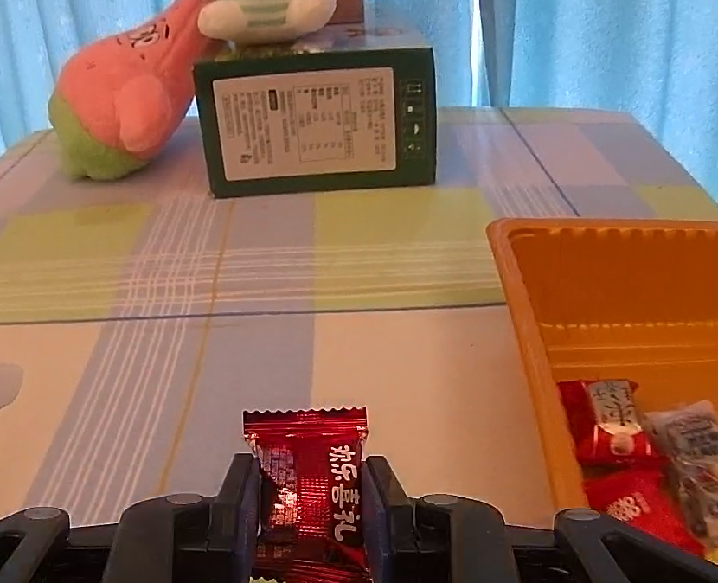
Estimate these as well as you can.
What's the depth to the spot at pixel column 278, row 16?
The depth is 0.519 m.

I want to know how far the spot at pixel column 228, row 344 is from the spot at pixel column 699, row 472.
The distance is about 0.289 m.

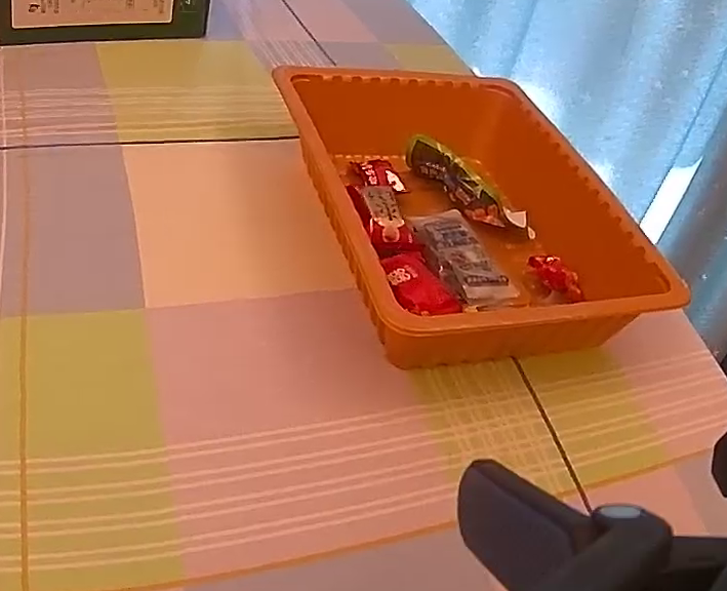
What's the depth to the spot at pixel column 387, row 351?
The depth is 0.443 m.

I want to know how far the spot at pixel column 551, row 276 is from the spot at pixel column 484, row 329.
The distance is about 0.143 m.

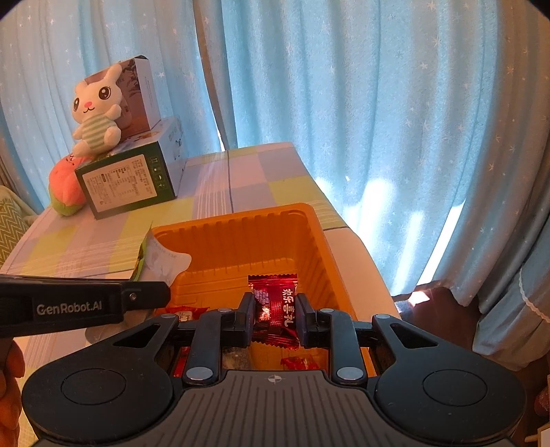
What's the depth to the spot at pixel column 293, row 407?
The depth is 0.046 m.

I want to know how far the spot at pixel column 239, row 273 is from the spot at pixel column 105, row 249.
The distance is about 0.271 m.

